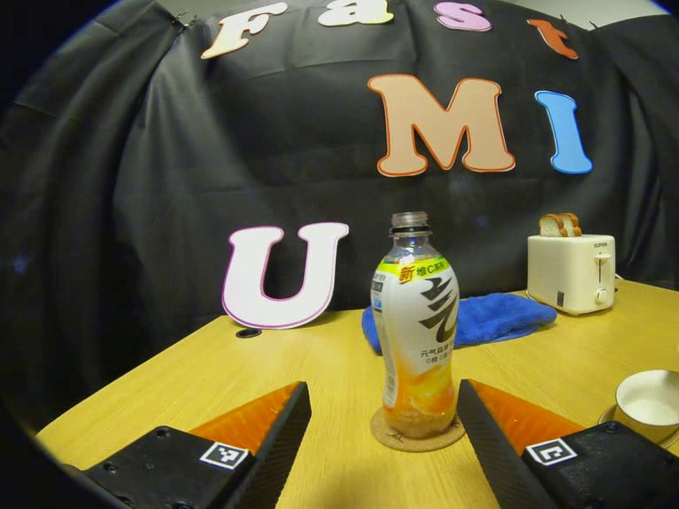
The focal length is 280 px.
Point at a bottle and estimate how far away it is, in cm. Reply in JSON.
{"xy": [416, 328], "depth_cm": 17.6}
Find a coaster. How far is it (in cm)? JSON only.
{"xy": [420, 444], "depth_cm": 18.9}
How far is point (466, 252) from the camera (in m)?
0.700
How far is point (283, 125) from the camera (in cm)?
63.1
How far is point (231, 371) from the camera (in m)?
0.342
